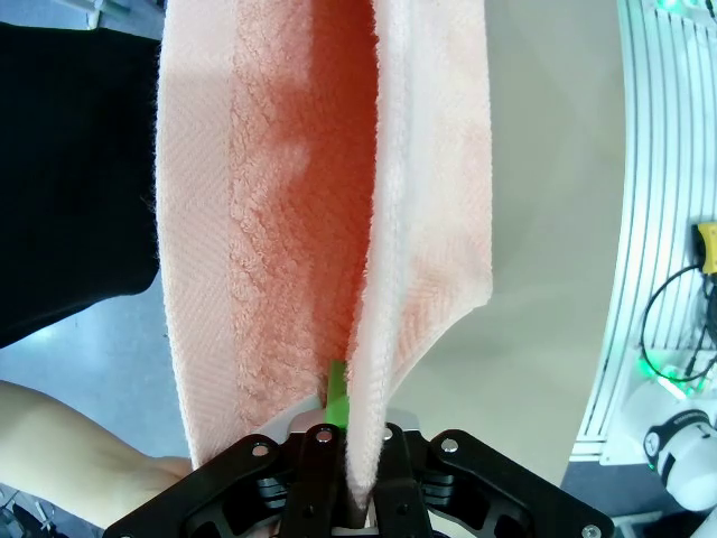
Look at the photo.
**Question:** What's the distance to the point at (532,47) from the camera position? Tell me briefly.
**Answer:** Estimated at 0.395 m.

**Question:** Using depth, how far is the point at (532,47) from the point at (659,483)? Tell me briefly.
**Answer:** About 2.118 m apart.

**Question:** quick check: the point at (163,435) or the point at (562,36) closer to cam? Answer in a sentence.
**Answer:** The point at (562,36) is the nearer one.

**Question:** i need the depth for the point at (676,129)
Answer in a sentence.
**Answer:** It's roughly 0.491 m from the lens.

